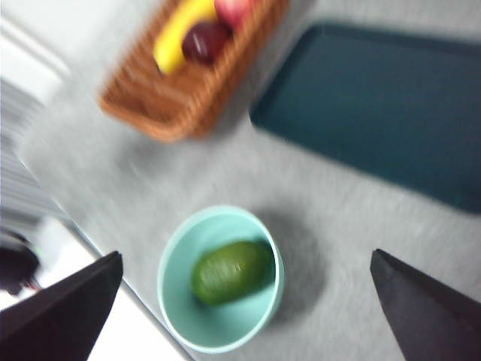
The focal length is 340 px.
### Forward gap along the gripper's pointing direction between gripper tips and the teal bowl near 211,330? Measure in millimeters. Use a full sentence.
Moving straight along its axis, the tool tip reaches the level of the teal bowl near 211,330 after 123 mm.

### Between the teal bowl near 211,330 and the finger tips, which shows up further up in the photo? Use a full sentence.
In the photo, the finger tips appear further up.

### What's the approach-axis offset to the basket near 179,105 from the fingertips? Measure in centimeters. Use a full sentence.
In the pointing direction, the distance still to close between the jaws and the basket near 179,105 is 36.7 cm.

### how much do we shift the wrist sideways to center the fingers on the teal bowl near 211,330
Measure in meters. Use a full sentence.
The side offset from the fingertips to the teal bowl near 211,330 works out to 0.031 m to the left.

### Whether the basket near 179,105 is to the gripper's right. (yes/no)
no

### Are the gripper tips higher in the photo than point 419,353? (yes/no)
Yes.

